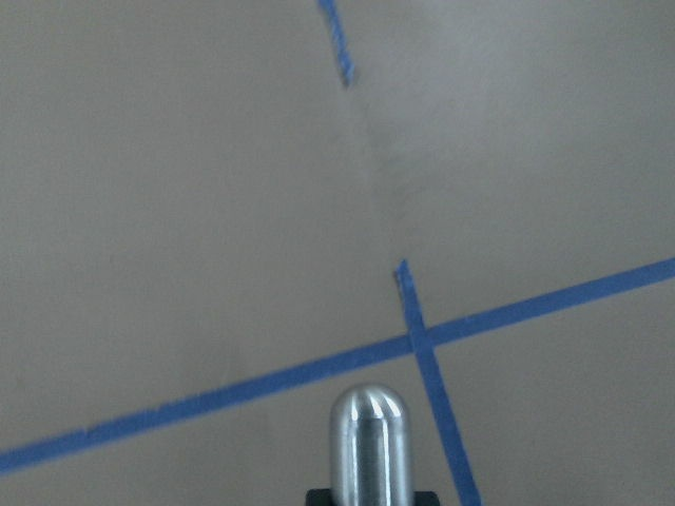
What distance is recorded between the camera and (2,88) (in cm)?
25.4

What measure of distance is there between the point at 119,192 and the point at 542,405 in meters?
0.230

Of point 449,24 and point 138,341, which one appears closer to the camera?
point 138,341

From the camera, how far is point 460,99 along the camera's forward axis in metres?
0.261

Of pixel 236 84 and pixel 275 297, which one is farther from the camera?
pixel 236 84

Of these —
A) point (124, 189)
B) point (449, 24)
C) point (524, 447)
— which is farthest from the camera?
point (449, 24)

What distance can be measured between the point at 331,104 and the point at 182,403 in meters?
0.165

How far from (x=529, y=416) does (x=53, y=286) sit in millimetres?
234

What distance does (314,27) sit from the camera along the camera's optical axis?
0.875ft

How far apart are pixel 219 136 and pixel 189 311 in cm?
9.1

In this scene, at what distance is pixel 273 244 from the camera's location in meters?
0.242

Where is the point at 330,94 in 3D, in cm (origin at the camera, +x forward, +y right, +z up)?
(25.9, -0.4, 8.5)

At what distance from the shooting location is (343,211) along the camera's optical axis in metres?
0.245

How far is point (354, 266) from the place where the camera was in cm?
23.9

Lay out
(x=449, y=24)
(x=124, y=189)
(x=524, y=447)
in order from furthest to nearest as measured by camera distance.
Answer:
(x=449, y=24), (x=124, y=189), (x=524, y=447)

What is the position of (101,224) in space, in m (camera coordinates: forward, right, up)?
(0.243, -0.117, 0.016)

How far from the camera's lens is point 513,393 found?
229 millimetres

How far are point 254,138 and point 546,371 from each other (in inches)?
7.23

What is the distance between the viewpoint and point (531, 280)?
0.239 metres

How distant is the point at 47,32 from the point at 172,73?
0.072m

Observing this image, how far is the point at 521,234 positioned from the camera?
0.799 feet

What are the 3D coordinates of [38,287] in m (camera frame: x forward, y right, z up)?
(0.235, -0.144, -0.015)
